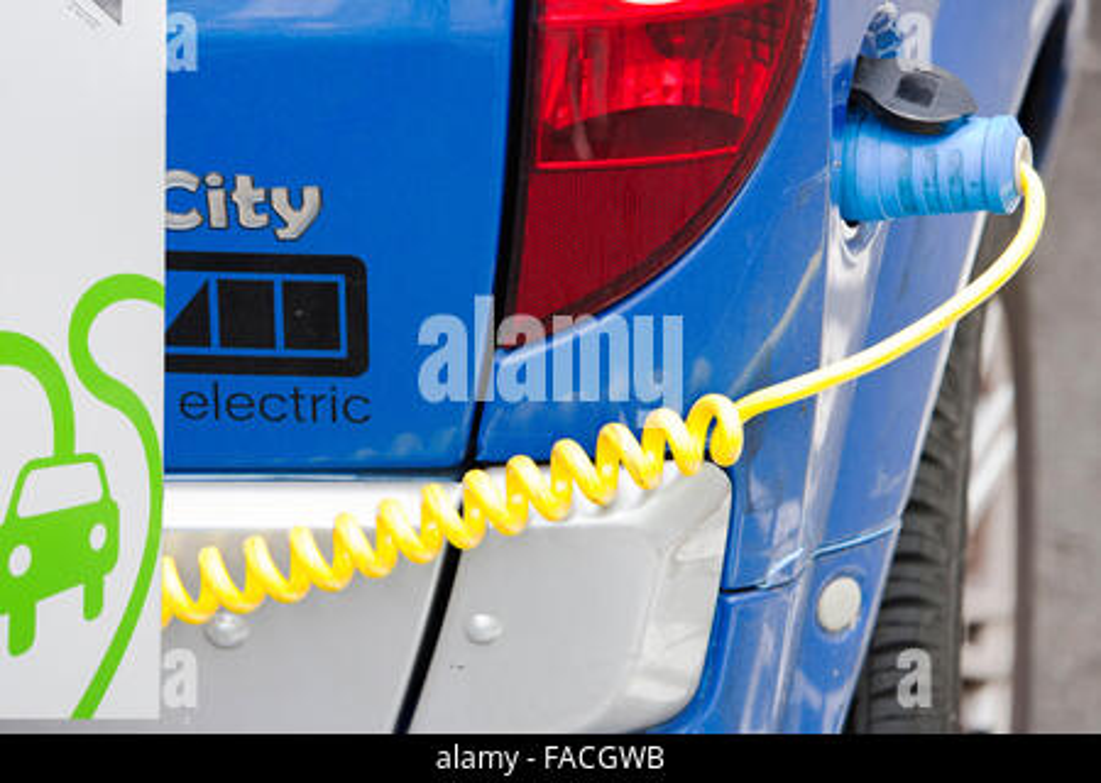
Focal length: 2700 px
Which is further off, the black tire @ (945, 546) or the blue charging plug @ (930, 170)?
the black tire

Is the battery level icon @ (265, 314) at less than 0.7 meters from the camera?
no

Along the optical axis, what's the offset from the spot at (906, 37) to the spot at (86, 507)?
-0.25 meters

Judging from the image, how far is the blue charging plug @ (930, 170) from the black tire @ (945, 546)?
0.48 meters

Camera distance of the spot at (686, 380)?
1.59 meters

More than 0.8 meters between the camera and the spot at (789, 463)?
yes

